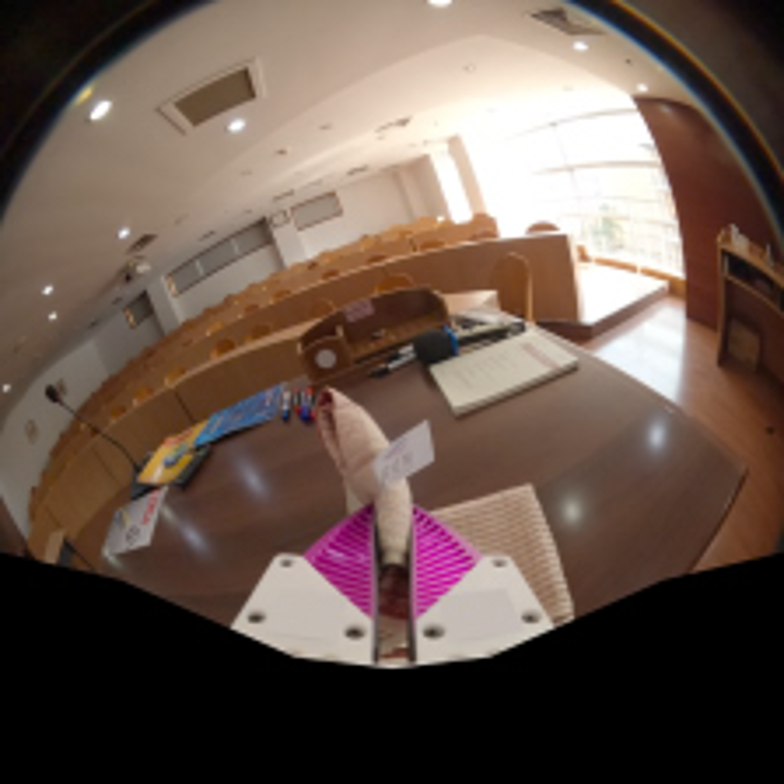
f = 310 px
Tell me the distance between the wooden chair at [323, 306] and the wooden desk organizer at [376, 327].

208.9 cm.

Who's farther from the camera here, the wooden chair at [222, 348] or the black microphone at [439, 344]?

The wooden chair.

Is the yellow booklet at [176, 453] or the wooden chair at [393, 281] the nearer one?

The yellow booklet.

